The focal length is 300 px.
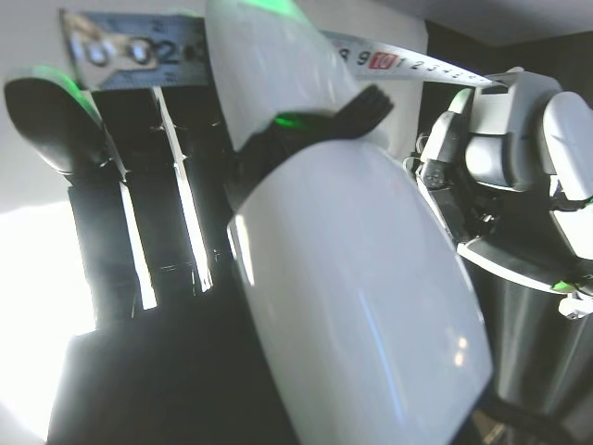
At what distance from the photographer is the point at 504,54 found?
1.628 feet

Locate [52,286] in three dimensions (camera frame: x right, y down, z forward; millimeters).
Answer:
(-241, 46, 278)

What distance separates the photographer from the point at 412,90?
1.397ft

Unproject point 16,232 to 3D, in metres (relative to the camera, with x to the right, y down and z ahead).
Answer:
(-0.249, -0.006, 0.248)

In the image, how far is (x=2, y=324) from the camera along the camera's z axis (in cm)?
26.6

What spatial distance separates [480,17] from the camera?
39.0 cm

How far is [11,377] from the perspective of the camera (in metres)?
0.288

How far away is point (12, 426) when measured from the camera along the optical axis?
1.017ft

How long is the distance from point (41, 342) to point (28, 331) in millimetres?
19

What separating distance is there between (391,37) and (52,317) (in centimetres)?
51.8

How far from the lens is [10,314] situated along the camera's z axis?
0.267 m

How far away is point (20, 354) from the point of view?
0.933ft

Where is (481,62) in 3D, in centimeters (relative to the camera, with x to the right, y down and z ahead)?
(32.2, -31.0, 49.7)

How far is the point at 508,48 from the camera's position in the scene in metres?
0.489

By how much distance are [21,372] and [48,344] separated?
0.137 feet

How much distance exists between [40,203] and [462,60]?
60.7cm
